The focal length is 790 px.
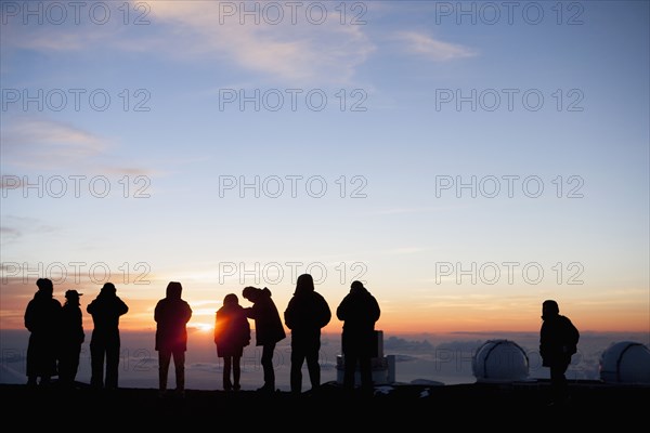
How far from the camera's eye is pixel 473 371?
1626 inches

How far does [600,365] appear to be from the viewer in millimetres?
38469

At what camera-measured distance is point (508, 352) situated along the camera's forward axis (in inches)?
1580

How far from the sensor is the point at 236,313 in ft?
60.4

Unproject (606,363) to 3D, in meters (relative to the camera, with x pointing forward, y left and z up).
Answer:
(38.00, -13.46, -7.03)

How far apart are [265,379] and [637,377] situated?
26.2 metres

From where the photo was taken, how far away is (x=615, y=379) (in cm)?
3725

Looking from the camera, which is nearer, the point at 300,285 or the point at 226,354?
the point at 300,285

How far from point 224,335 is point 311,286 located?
3.69 metres

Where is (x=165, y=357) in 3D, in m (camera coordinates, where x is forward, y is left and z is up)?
(16.16, 3.25, -2.88)

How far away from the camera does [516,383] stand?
1309 inches

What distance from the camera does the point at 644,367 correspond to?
37.1 metres

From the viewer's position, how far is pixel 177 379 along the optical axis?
1605 centimetres

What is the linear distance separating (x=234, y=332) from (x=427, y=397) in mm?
4737

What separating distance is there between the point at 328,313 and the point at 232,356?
13.4 feet

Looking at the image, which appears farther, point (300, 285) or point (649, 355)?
point (649, 355)

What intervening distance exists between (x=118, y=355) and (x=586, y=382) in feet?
75.1

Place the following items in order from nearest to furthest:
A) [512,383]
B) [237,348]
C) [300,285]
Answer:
[300,285] < [237,348] < [512,383]

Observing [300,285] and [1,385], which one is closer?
[300,285]

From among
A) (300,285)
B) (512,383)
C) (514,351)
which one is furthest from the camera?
(514,351)

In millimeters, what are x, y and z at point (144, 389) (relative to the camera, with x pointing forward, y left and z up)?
(19719, 4482, -4294)

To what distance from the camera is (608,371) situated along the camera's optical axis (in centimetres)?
3769

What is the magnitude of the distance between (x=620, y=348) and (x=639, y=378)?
1.65 m
